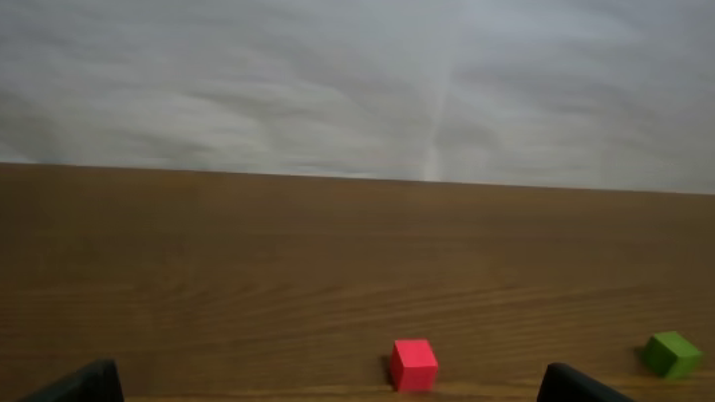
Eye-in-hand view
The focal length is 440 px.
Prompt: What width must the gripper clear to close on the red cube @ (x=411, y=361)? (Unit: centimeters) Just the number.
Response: 3.3

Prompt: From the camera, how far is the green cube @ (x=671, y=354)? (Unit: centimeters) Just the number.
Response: 35.2

